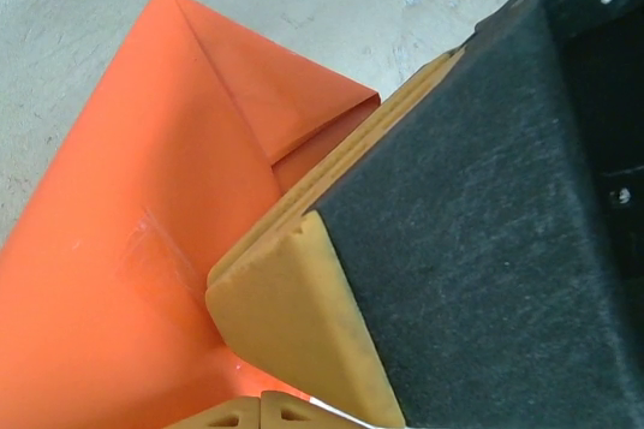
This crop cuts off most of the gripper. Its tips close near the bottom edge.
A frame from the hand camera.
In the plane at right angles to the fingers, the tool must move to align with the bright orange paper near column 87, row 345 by 3.2 centimetres left and 1.7 centimetres up.
